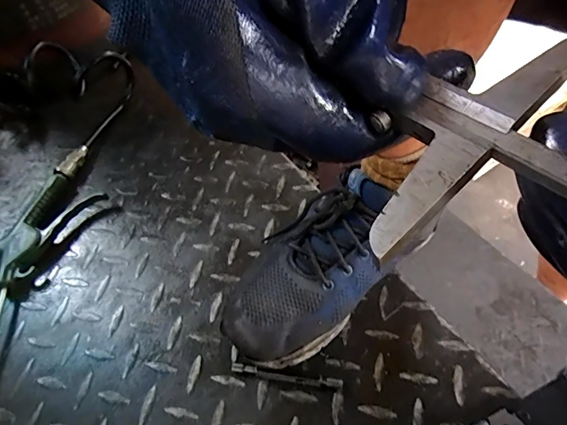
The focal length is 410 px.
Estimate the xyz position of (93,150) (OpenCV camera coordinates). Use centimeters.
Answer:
(-24.7, -8.1, 53.8)

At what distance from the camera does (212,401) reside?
0.344 m

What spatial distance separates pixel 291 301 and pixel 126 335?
0.165 meters

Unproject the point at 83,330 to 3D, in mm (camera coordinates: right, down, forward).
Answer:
(-186, 109, 393)

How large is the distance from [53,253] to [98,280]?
0.068 metres

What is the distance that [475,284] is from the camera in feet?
2.246

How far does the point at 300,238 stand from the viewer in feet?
1.158

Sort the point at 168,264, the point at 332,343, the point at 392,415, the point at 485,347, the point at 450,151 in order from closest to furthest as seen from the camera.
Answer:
the point at 450,151 < the point at 392,415 < the point at 332,343 < the point at 168,264 < the point at 485,347

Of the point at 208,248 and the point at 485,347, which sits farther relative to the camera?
the point at 485,347

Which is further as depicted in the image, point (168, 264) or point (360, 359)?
point (168, 264)

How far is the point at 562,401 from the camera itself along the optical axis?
0.312m

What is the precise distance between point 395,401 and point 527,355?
392mm

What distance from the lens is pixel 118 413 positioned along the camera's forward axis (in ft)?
1.138

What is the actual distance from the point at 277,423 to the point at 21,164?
18.01 inches

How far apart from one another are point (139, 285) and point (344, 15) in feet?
1.196

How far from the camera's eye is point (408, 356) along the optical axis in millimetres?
345

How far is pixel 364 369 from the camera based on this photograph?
1.130 feet

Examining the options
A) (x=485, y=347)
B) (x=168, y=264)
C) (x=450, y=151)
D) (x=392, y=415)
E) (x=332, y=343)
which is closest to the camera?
(x=450, y=151)

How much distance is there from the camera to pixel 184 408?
34.1 centimetres

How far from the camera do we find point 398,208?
106mm

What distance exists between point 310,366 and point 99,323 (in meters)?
0.202

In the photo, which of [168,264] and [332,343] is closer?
[332,343]

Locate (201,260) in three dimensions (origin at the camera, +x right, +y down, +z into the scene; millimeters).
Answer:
(-84, 49, 426)
